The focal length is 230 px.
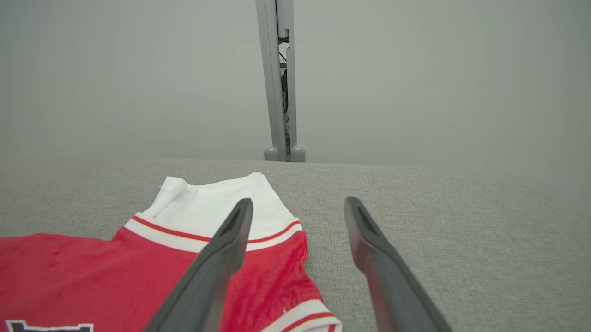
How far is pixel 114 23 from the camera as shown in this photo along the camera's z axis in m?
0.46

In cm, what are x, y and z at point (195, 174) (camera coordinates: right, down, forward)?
(-13.7, -1.1, 30.8)

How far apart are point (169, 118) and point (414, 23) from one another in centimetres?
58.6

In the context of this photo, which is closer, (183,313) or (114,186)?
(183,313)

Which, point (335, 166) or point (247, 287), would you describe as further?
point (335, 166)

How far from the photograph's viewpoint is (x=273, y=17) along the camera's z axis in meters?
0.44

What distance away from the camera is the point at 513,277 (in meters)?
0.17

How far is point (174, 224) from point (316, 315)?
0.488 ft

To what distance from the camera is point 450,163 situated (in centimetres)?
57.9

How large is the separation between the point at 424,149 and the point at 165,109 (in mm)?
658

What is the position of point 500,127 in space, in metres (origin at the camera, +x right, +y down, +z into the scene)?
(0.474, -0.128, 0.509)

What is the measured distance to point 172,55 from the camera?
0.49 m

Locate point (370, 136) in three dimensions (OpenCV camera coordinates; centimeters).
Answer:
(18.6, -11.7, 56.2)

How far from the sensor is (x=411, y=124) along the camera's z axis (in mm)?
533

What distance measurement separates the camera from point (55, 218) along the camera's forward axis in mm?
239

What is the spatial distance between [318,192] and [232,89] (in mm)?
387

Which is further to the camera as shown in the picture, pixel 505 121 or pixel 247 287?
pixel 505 121

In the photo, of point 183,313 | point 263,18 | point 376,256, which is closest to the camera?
point 183,313

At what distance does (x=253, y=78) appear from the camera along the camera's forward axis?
0.51m

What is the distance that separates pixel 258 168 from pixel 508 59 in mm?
538

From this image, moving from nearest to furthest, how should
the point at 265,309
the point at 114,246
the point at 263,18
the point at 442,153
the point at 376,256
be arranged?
the point at 376,256 → the point at 265,309 → the point at 114,246 → the point at 263,18 → the point at 442,153

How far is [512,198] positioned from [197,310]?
0.34 meters

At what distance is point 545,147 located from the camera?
52.0 centimetres
